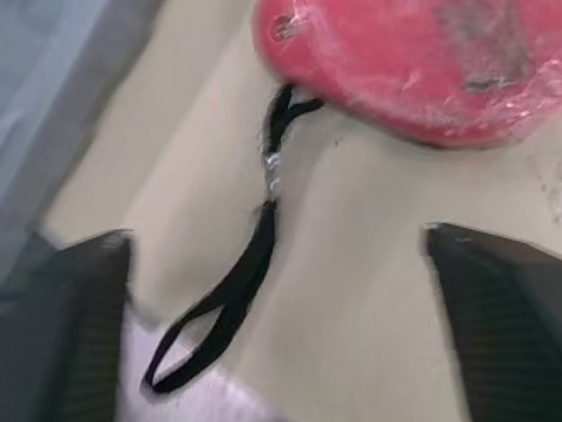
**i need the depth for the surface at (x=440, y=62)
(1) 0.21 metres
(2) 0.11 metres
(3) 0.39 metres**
(2) 0.11 metres

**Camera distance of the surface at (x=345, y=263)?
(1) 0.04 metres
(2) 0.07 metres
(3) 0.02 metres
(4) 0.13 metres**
(4) 0.13 metres

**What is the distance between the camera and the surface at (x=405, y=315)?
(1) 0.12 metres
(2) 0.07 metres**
(1) 0.12 metres

